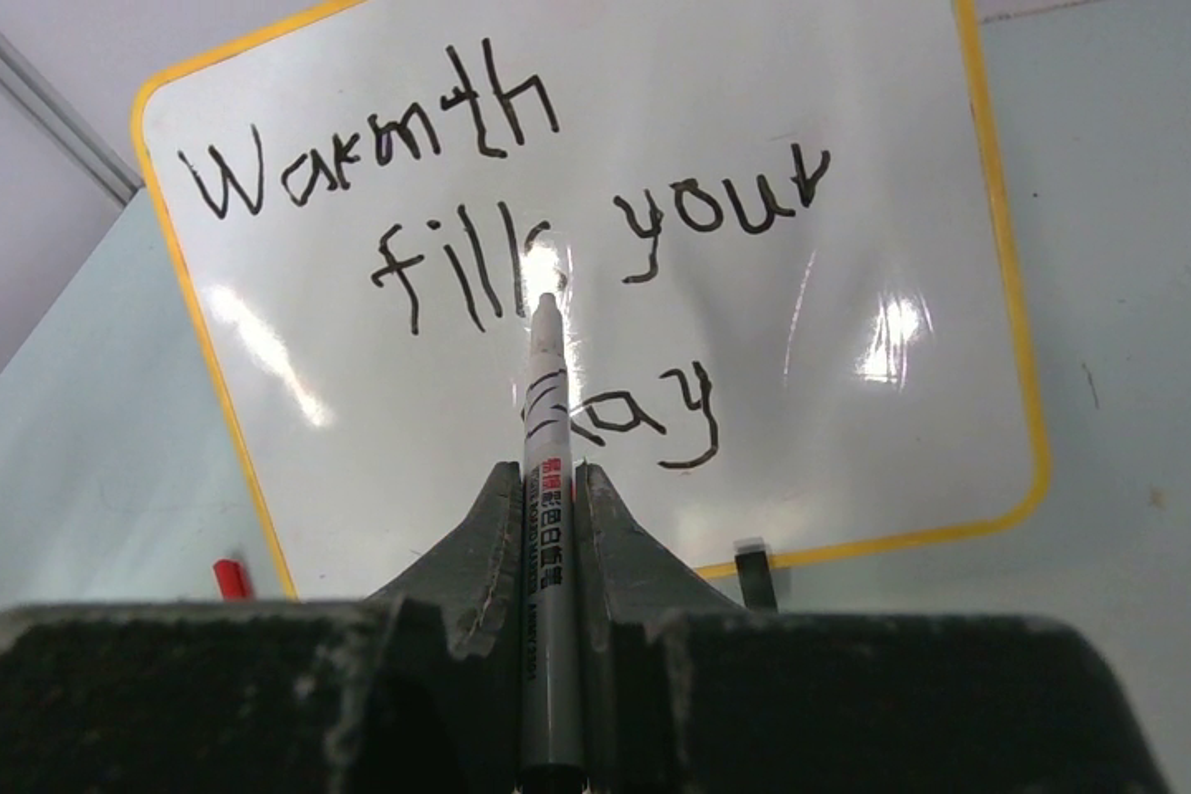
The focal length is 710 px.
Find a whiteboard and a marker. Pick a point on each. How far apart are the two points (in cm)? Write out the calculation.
Whiteboard: pixel (708, 166), depth: about 27.5 cm
Marker: pixel (553, 743), depth: about 8.7 cm
Offset across the image: about 14.6 cm
Depth offset = 27.5 - 8.7 = 18.8 cm
Distance = sqrt(offset across the image^2 + depth offset^2) = sqrt(14.6^2 + 18.8^2) = 23.8 cm
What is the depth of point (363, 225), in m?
0.311
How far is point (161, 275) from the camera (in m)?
0.682
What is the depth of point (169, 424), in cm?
54.0
